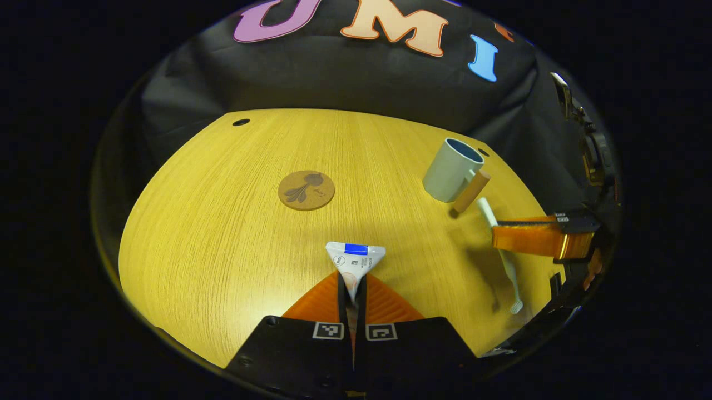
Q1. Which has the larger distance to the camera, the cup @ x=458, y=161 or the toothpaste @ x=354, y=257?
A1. The cup.

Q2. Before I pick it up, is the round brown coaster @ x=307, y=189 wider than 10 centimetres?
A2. No.

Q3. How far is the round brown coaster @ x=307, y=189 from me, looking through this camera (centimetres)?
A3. 22 centimetres.

